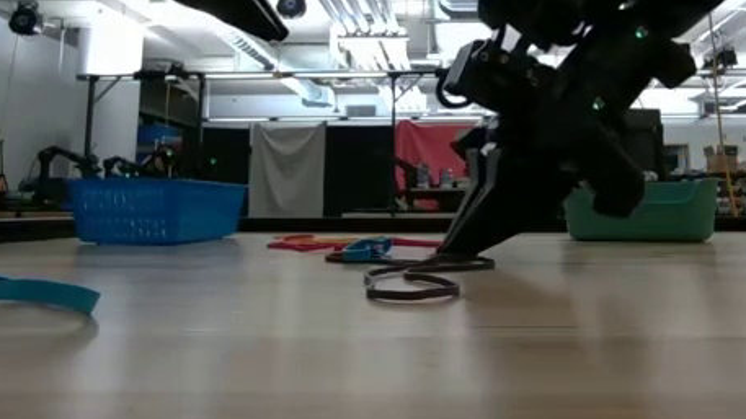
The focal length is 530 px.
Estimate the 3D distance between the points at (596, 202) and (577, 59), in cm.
10.6
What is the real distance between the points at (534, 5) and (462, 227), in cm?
15.9
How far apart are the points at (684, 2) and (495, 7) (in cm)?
12.9
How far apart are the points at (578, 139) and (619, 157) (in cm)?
2.5
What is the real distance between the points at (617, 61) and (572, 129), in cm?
10.6
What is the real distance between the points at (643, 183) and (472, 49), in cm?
13.1
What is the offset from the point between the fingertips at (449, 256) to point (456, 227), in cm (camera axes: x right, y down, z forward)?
0.4, -1.9, 0.4
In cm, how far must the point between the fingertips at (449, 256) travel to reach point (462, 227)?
2.2
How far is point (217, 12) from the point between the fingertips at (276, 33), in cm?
4.3
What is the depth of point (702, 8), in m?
0.36
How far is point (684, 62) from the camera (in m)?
0.36
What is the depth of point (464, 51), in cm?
35.3
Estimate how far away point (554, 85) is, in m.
0.34
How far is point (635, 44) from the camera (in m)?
0.35
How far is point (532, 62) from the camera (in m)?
0.32
